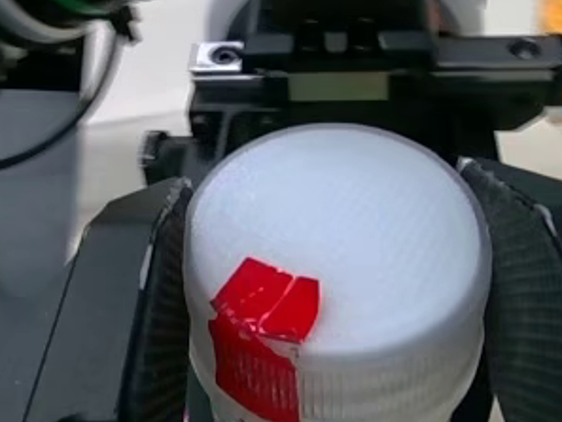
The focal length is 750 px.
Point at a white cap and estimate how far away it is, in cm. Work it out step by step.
Location: (352, 211)
Edges: (186, 291), (487, 291)
Apparent span = 487 − 186 = 301 px
Actual span ≈ 3.3 cm
Distance = focal length × actual span ÷ apparent span = 750 × 3.3 ÷ 301 = 8.2 cm
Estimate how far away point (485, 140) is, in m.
0.143
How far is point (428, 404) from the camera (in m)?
0.081
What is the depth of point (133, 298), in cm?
6.8
